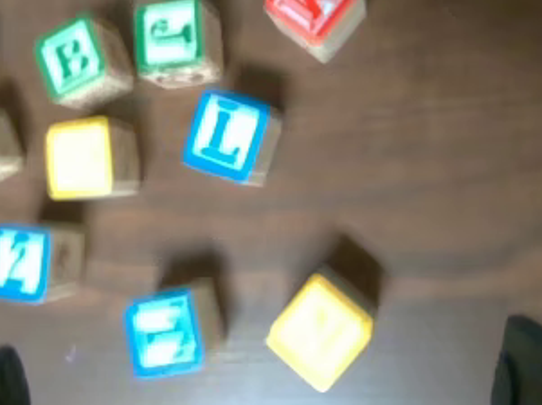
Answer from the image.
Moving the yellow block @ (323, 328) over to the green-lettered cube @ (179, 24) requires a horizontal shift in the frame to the left.
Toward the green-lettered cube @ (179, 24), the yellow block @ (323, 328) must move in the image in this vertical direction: up.
